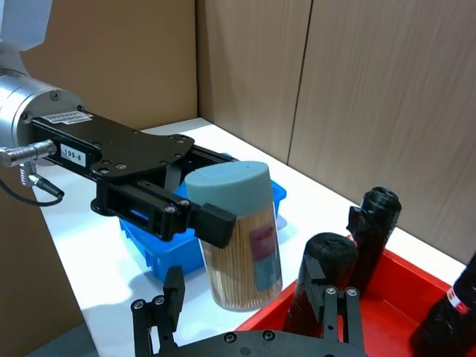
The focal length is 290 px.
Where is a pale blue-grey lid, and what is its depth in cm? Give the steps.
Location: (236, 186)
Edge pixels: (188, 197), (271, 183)
Apparent size = sqrt((271 - 188)^2 + (197 - 183)^2) = 84 px
Actual size: about 4.6 cm
Depth = focal length * actual size / apparent size = 290 * 4.6 / 84 = 15.9 cm
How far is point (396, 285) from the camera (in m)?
0.373
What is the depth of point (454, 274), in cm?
44.3
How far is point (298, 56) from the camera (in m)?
0.592
